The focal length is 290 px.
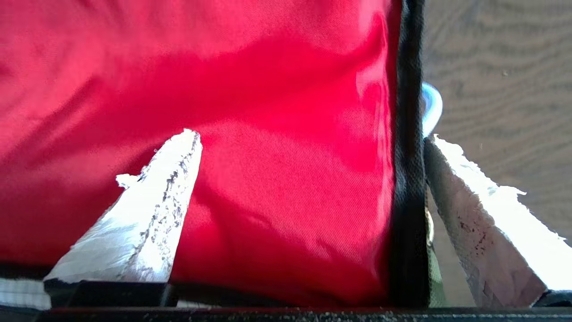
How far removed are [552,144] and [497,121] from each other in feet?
0.152

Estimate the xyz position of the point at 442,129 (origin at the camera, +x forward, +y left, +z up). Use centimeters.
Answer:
(21.1, -11.3, 2.4)

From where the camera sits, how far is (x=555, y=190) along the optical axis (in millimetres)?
232

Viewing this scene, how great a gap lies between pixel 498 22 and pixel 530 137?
0.092 metres

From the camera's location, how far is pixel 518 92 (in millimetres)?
182

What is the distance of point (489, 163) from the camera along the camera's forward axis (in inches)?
8.85

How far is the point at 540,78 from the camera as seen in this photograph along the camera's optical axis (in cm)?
17.4

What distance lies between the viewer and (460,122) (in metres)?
0.204

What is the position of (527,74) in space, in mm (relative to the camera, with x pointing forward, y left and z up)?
(174, -145, 53)

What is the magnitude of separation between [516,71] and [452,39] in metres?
0.045

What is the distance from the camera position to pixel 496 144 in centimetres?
21.1

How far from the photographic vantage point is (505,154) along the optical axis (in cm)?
21.6

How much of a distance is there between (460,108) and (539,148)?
70 millimetres

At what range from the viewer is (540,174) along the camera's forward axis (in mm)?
223

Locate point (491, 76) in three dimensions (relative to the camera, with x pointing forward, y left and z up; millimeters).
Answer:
(178, -127, 53)

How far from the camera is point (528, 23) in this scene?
156 mm
